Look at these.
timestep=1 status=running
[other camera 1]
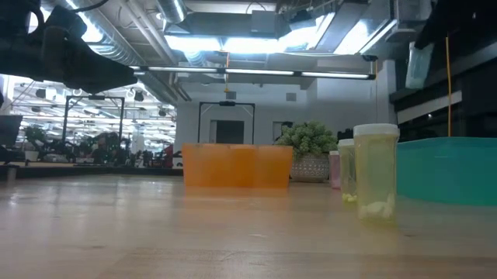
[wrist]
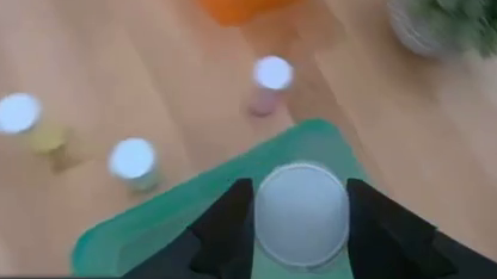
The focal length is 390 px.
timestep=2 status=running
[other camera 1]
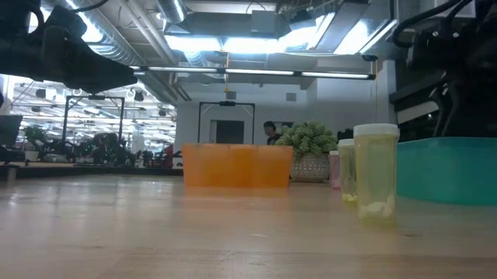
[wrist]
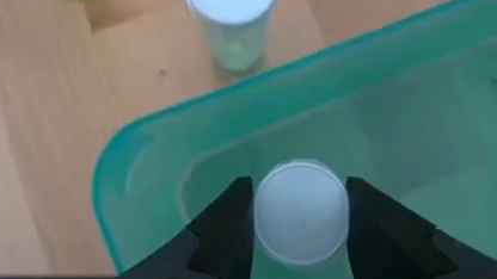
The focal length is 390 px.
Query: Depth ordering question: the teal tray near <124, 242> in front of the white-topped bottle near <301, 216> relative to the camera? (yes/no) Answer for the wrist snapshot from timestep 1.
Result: No
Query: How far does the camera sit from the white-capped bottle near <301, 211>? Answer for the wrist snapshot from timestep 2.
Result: It's about 3.7 inches away.
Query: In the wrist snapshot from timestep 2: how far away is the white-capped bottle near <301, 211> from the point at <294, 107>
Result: Roughly 3.2 inches.
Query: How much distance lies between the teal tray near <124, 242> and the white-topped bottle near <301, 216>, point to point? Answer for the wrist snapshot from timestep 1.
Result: That's roughly 8.9 inches.
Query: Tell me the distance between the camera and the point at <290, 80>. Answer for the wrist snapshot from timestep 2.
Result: About 6.6 inches from the camera.
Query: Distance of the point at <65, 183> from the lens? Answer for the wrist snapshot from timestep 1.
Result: I'd estimate 11.8 inches.
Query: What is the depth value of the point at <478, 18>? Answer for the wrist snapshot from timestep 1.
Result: It's roughly 11.1 inches from the lens.
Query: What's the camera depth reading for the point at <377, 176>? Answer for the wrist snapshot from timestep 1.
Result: The point at <377, 176> sits about 13.0 inches away.
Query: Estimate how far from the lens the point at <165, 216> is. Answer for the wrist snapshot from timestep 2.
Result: The depth is 6.4 inches.
